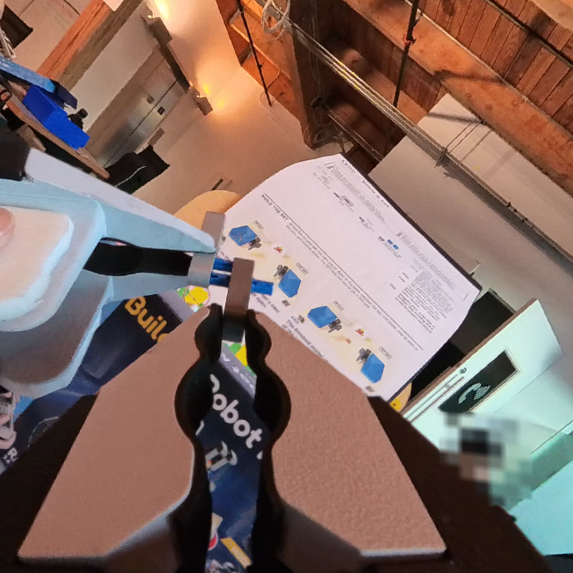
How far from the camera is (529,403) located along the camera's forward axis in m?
4.336

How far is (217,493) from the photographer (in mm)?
321

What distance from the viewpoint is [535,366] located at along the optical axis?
14.038ft

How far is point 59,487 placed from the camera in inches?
2.59

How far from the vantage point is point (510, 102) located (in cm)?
410.2

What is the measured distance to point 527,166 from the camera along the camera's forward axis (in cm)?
463.0

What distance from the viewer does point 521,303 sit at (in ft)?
14.667
